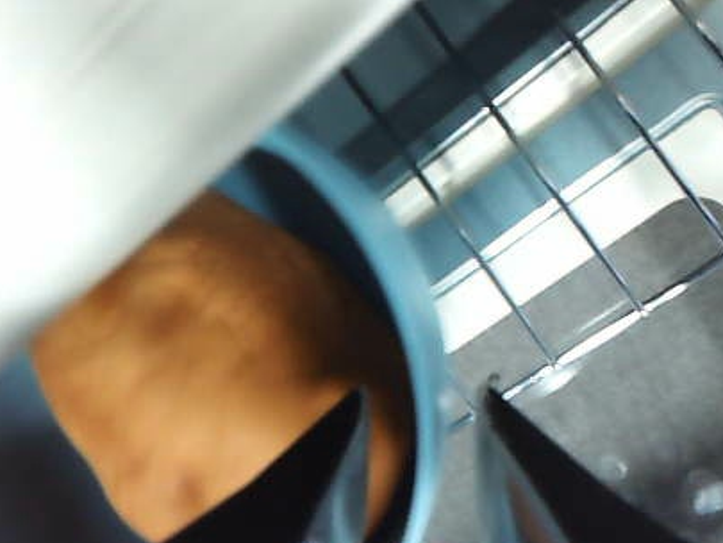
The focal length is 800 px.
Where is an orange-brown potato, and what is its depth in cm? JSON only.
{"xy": [215, 345], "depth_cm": 14.1}
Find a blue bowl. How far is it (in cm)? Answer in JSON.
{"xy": [0, 456], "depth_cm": 18.8}
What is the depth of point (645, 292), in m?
0.25
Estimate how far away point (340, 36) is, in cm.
8.3
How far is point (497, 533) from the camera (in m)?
0.11
